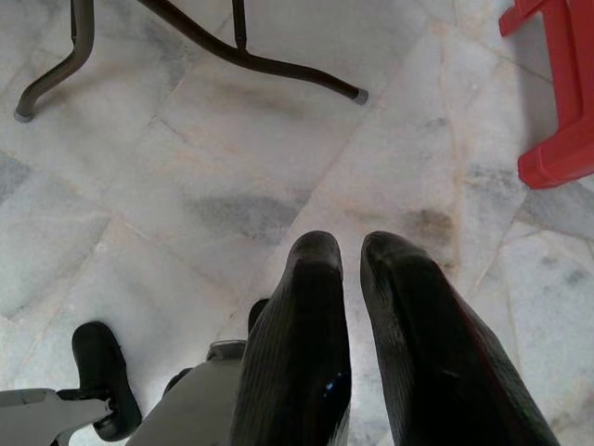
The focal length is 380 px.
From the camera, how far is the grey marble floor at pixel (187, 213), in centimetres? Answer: Around 67.3 cm.
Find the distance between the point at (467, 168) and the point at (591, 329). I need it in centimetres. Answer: Around 35.9 cm.
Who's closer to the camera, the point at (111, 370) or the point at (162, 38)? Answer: The point at (111, 370).
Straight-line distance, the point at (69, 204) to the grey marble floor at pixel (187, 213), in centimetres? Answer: Around 21.8 cm.
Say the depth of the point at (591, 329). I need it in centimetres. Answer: Around 66.5 cm.
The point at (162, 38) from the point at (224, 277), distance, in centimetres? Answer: Around 47.5 cm.
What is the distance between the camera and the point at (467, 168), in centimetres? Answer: Around 69.0 cm.
